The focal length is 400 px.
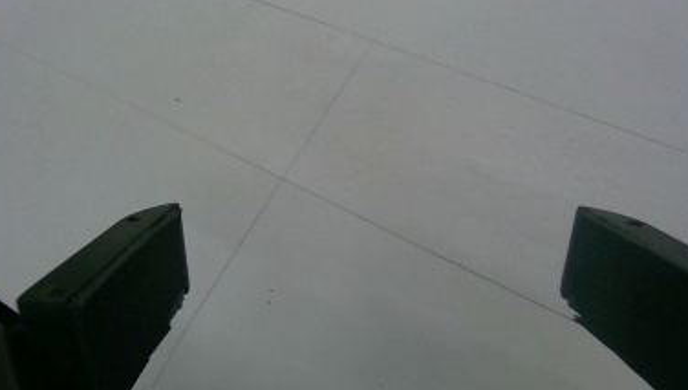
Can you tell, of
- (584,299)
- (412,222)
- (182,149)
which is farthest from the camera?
(182,149)

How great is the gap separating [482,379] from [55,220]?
205 mm

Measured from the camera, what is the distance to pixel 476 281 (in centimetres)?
16.5

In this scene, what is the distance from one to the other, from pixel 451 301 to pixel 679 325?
100 mm

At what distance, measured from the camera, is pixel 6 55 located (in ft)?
0.764

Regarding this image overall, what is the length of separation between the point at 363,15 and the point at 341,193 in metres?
0.109

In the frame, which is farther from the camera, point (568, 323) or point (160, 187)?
point (160, 187)

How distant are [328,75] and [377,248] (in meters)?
0.096

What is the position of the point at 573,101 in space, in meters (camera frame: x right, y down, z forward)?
(0.112, -0.045, 0.195)

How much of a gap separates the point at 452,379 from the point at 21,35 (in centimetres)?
30.5

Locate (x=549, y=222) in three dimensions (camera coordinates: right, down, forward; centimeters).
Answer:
(8.9, 1.2, 17.3)

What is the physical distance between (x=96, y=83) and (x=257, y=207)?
4.95 inches

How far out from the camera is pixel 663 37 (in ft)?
0.675

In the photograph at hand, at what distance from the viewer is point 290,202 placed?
18.5 centimetres

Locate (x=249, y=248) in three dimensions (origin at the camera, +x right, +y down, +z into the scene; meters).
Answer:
(-0.042, 0.024, 0.177)

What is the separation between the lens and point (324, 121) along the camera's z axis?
20.0 cm

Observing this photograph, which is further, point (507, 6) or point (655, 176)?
point (507, 6)

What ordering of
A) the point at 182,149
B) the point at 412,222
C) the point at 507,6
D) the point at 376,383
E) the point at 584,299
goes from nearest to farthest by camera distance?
the point at 584,299 → the point at 376,383 → the point at 412,222 → the point at 182,149 → the point at 507,6

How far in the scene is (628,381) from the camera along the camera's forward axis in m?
0.148

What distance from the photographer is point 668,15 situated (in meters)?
0.211

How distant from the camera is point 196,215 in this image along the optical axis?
0.608ft

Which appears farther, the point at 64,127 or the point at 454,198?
the point at 64,127

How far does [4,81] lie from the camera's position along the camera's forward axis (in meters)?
0.226
